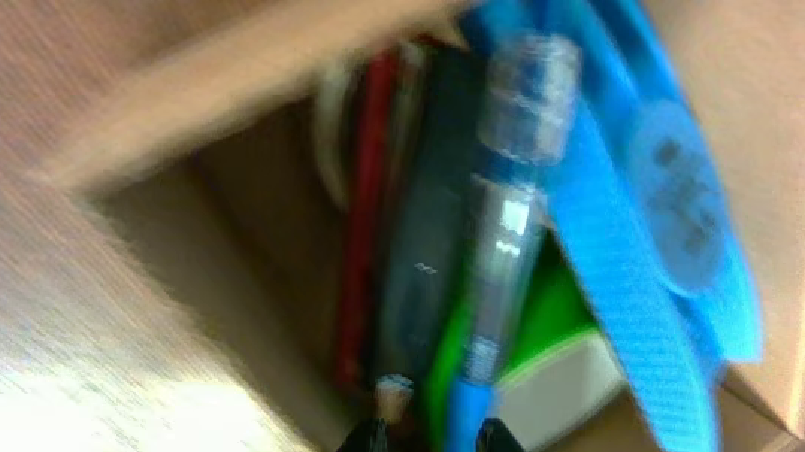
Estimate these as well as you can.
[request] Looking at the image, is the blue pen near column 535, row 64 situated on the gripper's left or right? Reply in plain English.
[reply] To line up with the blue pen near column 535, row 64, the gripper must shift right.
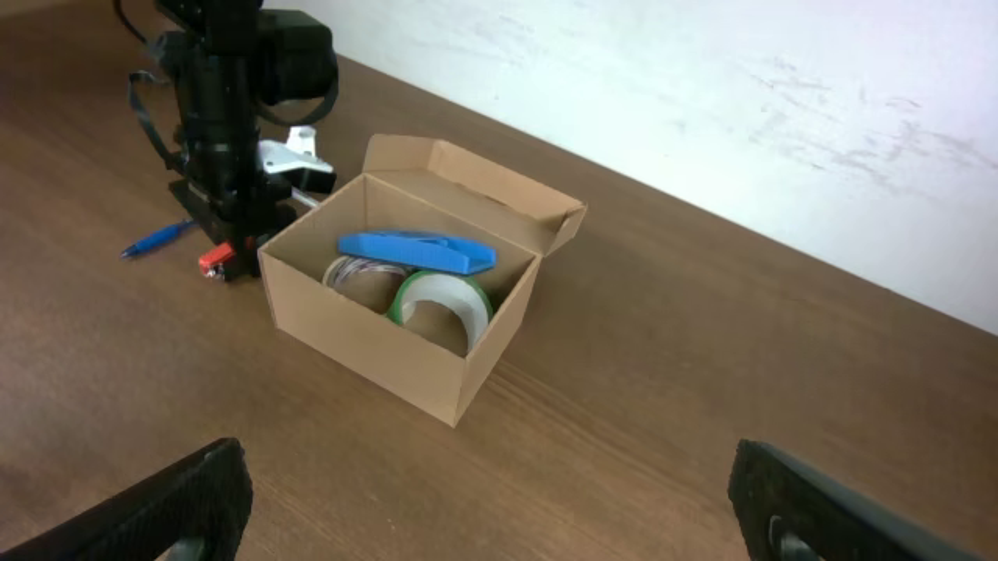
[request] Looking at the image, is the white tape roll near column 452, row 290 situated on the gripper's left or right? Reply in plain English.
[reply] To line up with the white tape roll near column 452, row 290, the gripper must shift left.
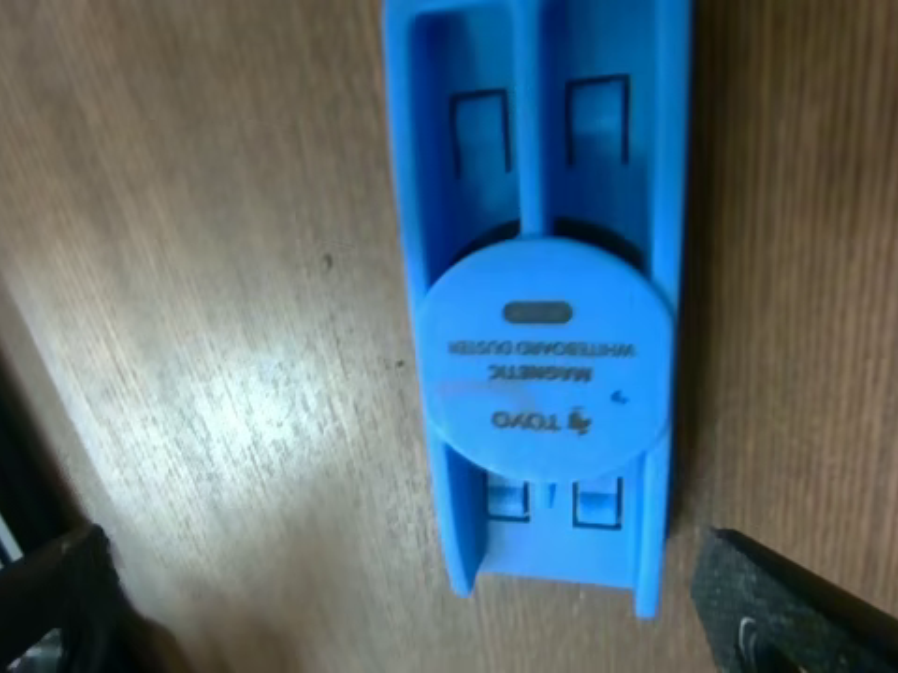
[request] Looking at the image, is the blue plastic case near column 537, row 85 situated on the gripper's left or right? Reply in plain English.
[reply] To line up with the blue plastic case near column 537, row 85, the gripper must shift right.
